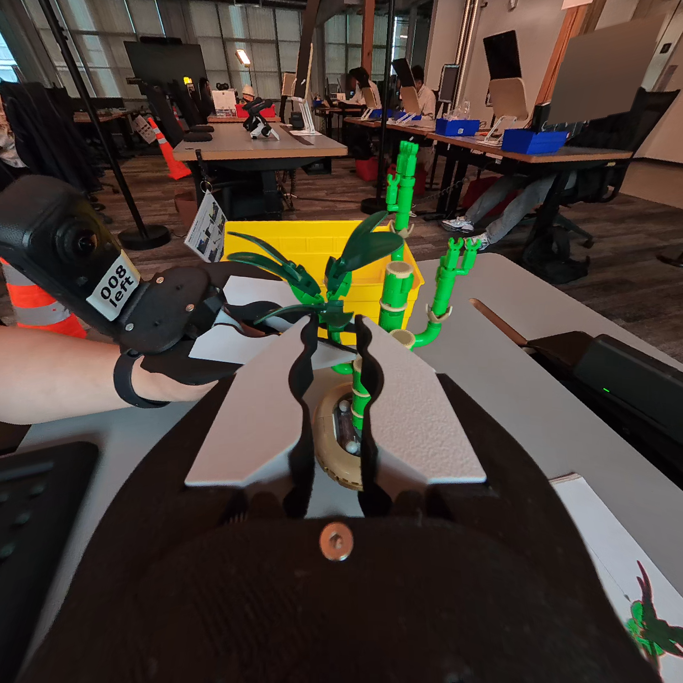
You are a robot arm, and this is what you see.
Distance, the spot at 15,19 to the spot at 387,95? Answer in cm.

approx. 624.7 centimeters

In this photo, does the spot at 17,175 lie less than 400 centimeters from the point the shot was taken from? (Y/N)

Y

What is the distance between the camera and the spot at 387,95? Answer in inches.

approx. 99.1 inches

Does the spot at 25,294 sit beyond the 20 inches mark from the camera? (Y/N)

Y

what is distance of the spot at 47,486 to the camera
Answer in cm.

approx. 23.2 centimeters

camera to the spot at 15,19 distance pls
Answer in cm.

approx. 432.7 centimeters

